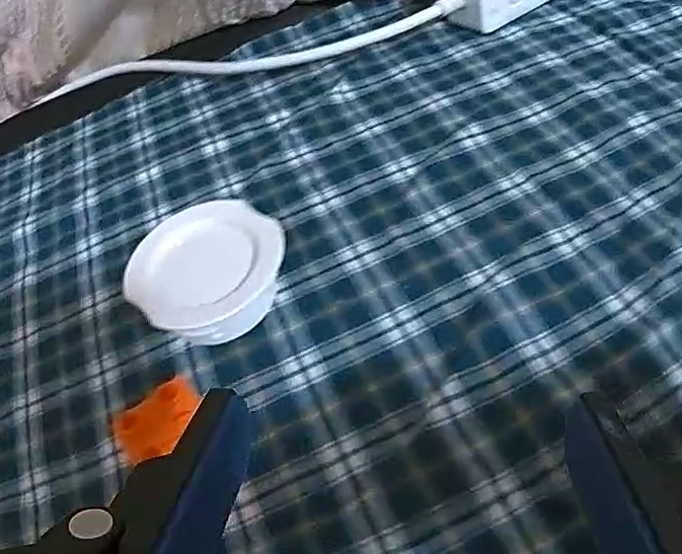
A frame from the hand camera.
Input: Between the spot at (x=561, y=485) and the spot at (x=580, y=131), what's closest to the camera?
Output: I'd say the spot at (x=561, y=485).
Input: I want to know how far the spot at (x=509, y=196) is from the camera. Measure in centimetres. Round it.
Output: Close to 26 centimetres.
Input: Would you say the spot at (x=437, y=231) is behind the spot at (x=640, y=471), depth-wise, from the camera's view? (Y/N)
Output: Y
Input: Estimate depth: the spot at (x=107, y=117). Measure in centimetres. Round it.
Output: I'd say 37 centimetres.
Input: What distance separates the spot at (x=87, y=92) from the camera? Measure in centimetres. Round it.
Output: About 40 centimetres.
